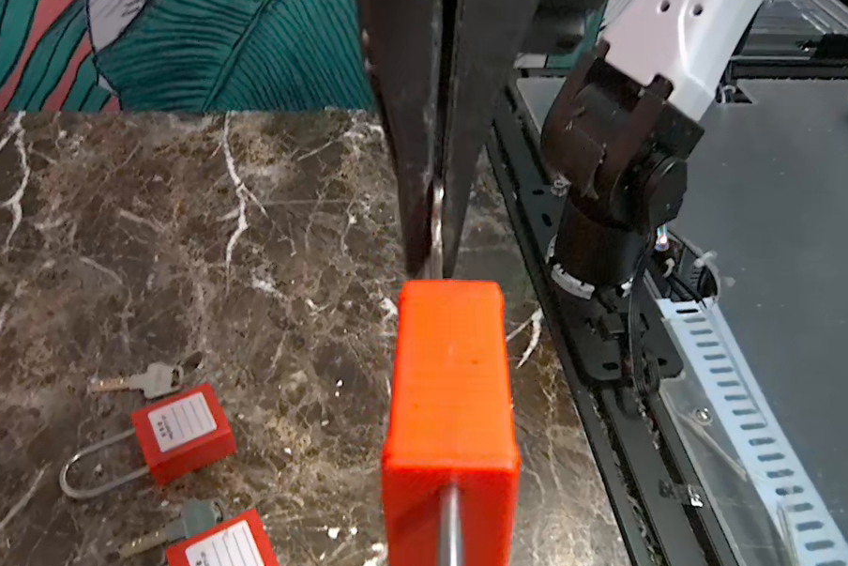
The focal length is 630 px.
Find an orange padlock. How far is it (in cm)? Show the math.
Location: (450, 442)
Edge pixels: (384, 445), (517, 445)
Size in pixels = 517 - 384 = 133 px
Physical size ≈ 1.9 cm
Distance from the camera = focal length × physical size / size in pixels = 630 × 1.9 / 133 = 9.0 cm
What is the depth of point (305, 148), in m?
0.56
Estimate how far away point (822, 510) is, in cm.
37.2
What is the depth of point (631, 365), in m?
0.42
